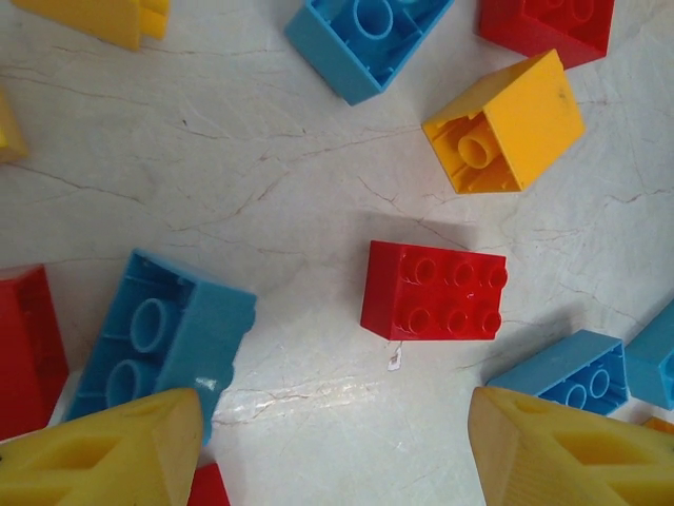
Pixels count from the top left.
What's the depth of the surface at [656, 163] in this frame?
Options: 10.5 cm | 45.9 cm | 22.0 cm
22.0 cm
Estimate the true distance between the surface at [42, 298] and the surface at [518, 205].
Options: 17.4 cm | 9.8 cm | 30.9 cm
17.4 cm
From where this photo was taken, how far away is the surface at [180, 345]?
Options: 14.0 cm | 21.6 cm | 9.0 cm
9.0 cm
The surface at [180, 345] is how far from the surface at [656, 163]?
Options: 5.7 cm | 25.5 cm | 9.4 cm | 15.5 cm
25.5 cm
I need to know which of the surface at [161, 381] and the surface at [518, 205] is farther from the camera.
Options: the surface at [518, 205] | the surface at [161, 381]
the surface at [518, 205]
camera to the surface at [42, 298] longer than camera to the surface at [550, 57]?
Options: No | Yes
No
